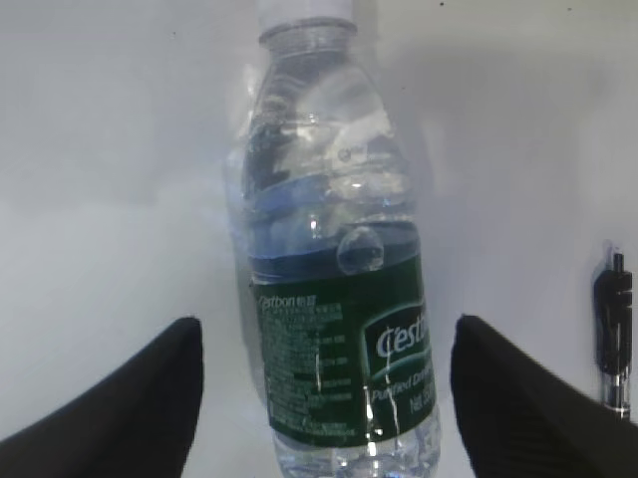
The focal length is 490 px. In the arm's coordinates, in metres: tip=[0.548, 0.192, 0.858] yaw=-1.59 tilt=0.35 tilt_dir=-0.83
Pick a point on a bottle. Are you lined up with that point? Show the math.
Bottle: at (333, 234)
Where the gripper would land: (303, 317)
Gap right in the image ≈ 0.010 m
Gap up in the image ≈ 0.024 m
Image right, in the arm's axes = (cos(yaw), sin(yaw)) = (cos(-1.59), sin(-1.59)) = (-0.019, -1.000)
Image up, in the arm's axes = (-sin(yaw), cos(yaw)) = (1.000, -0.019)
Move = gap right × image right + gap up × image up = 0.010 × (-0.019, -1.000) + 0.024 × (1.000, -0.019) = (0.024, -0.010) m
Target = tip + move = (0.548, 0.192) + (0.024, -0.010) = (0.572, 0.182) m
Distance to move = √(0.024² + (-0.010)²) = 0.026 m
Lined up (within 0.02 m)? 0.026 ≥ 0.02, so no
